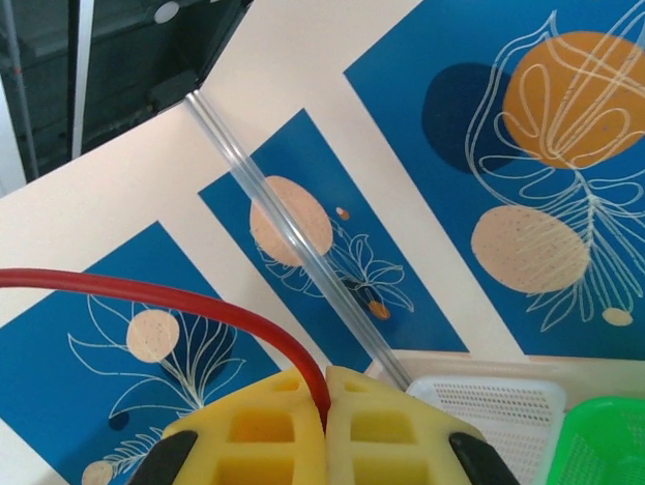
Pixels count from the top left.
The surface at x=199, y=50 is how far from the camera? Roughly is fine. 3992 mm
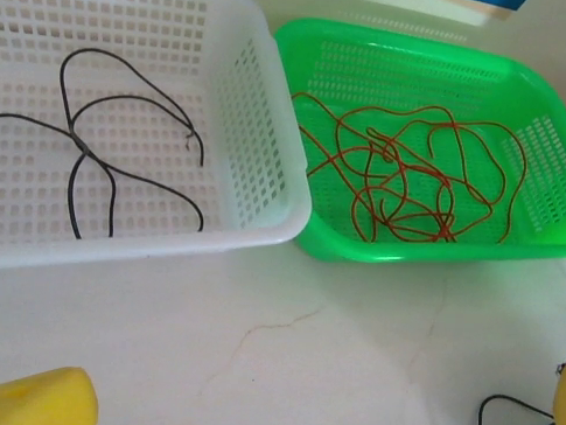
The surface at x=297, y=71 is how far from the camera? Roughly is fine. 493 mm
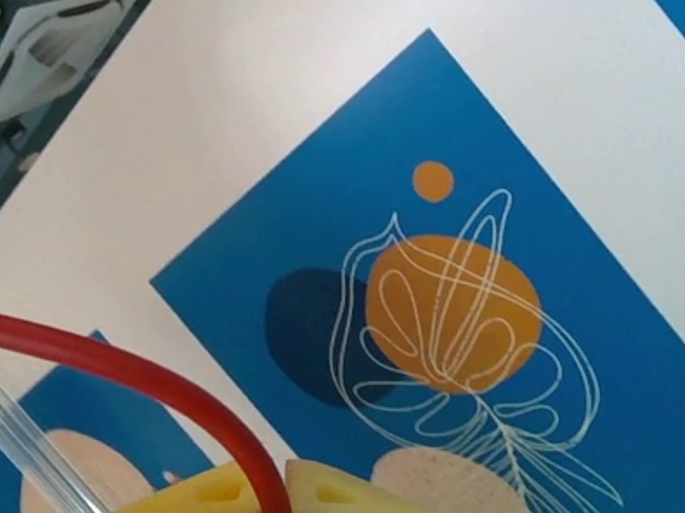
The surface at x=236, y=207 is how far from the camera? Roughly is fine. 659 mm
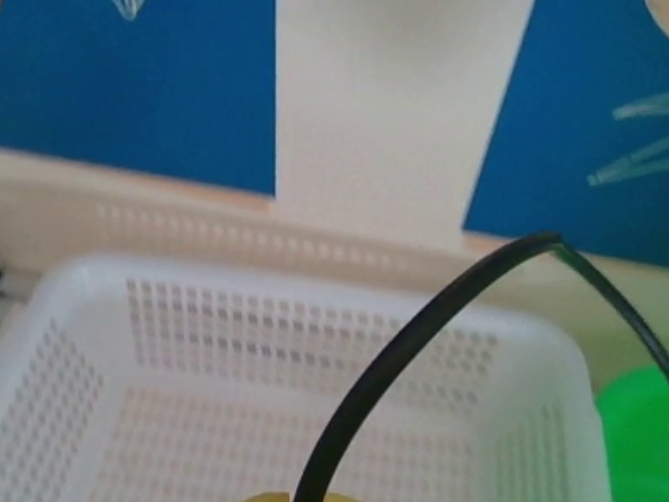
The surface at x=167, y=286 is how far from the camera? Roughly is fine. 439 mm
